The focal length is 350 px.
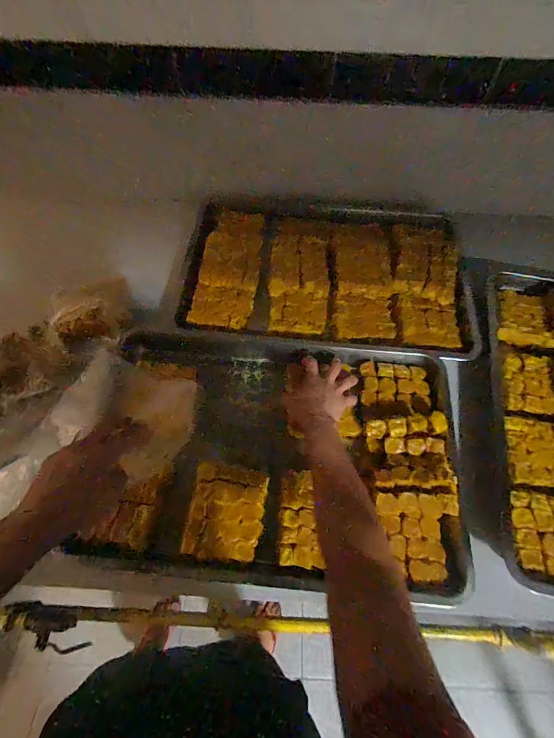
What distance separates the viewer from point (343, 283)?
712 mm

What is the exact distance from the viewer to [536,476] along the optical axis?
21.50 inches

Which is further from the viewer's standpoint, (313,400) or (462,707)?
(462,707)

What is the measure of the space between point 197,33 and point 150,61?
10.0 cm

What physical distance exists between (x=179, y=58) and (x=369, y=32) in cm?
35.5

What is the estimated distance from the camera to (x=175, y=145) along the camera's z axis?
755mm

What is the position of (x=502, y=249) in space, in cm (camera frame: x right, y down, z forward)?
(48.3, -25.7, 75.3)

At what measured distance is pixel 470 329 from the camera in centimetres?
69.9

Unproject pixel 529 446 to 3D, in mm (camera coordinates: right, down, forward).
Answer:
(412, 126, 572)

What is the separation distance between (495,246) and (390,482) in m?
0.579

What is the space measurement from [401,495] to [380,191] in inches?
25.88

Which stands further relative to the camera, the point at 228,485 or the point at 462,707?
the point at 462,707

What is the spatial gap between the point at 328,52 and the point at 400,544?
0.887 meters

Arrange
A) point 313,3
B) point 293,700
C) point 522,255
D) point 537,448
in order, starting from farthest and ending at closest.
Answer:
point 522,255 → point 313,3 → point 537,448 → point 293,700

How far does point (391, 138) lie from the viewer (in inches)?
29.26

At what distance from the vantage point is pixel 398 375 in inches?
24.75

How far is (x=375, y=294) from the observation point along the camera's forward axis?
0.706 meters

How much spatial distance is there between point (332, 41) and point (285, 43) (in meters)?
0.091

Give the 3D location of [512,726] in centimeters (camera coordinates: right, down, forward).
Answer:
(71.7, 109.0, 107.2)

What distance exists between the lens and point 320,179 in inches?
32.57

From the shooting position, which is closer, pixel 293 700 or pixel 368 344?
pixel 293 700

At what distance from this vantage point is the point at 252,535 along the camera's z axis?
0.509 metres

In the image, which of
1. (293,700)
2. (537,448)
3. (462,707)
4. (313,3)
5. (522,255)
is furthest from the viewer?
(462,707)
